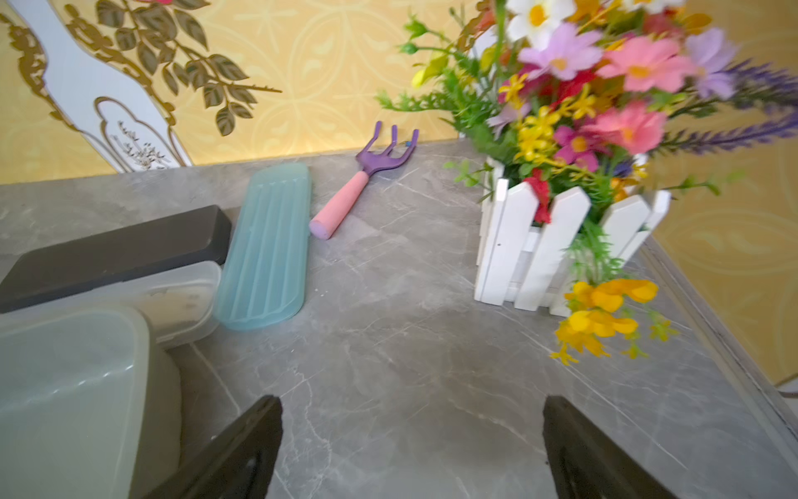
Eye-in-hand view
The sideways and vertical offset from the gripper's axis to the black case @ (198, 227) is 9 inches left and 1 inch down.
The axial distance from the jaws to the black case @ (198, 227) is 9 inches.
